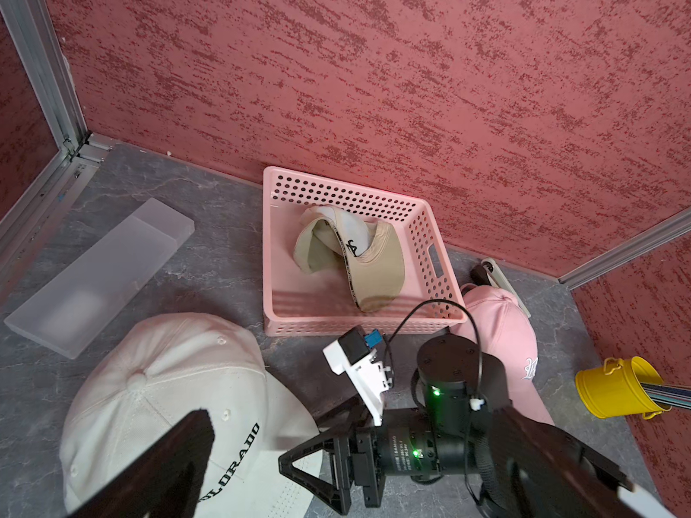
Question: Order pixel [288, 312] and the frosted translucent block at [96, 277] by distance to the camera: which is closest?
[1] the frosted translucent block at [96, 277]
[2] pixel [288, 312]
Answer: 1

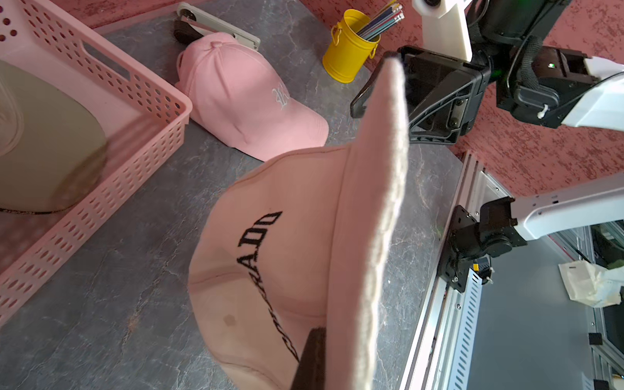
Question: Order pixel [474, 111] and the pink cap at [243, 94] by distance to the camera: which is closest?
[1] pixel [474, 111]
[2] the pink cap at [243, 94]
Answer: 1

